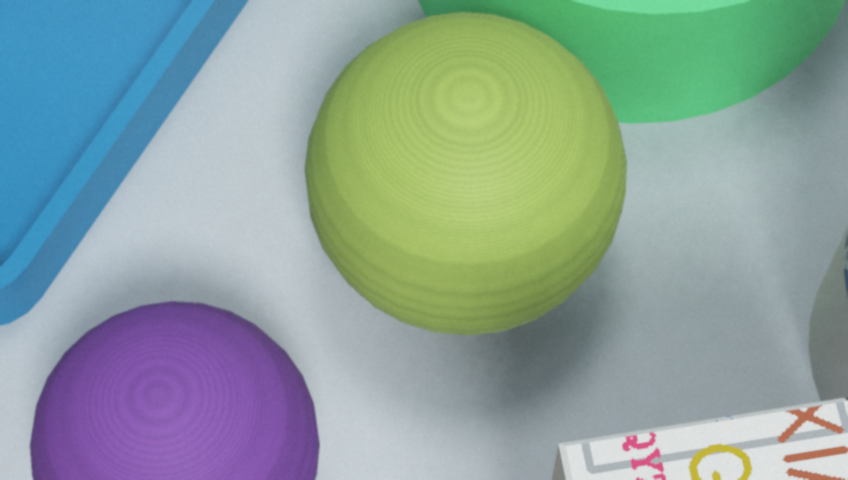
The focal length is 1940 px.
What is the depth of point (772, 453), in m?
0.268
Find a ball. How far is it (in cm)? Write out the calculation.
Pixel: (465, 173)
Edges: (351, 286), (578, 59)
Apparent size = sqrt((578 - 351)^2 + (286 - 59)^2) = 321 px
True size ≈ 6.5 cm
Distance from the camera = focal length * true size / apparent size = 1940 * 6.5 / 321 = 39.3 cm
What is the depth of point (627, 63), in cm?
42.2
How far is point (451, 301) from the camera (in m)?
0.383
